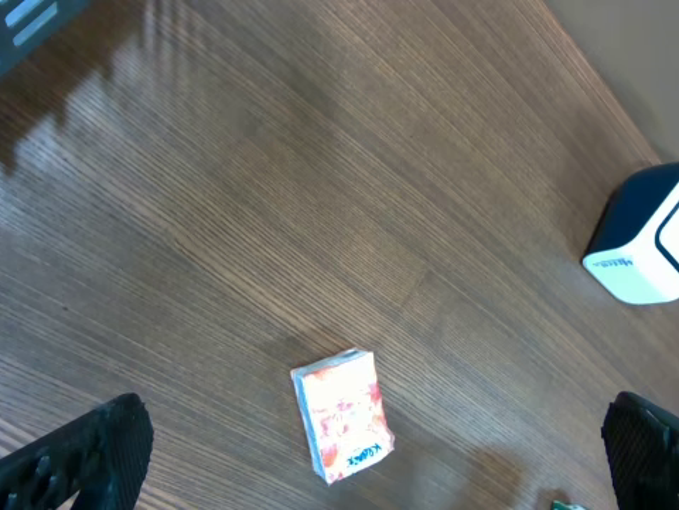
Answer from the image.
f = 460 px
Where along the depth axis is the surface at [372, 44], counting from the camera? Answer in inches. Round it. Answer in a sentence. The distance between the lens and the surface at [372, 44] is 14 inches.
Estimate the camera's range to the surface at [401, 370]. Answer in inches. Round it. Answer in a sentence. From the lens, the surface at [401, 370] is about 14 inches away.
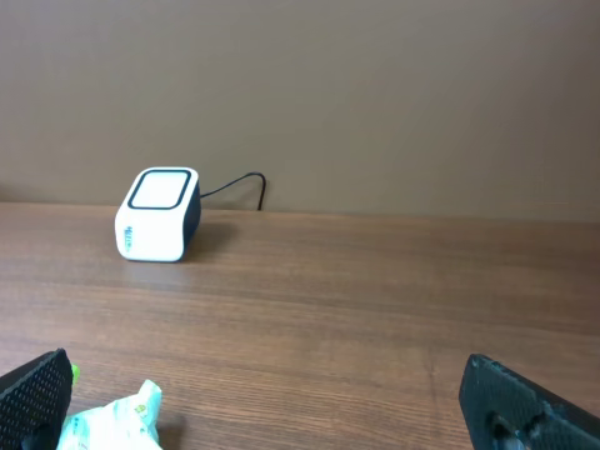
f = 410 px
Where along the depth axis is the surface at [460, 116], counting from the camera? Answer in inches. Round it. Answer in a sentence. The distance between the lens and the surface at [460, 116] is 22 inches.
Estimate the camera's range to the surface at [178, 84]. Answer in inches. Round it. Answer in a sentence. From the lens, the surface at [178, 84] is about 23 inches away.
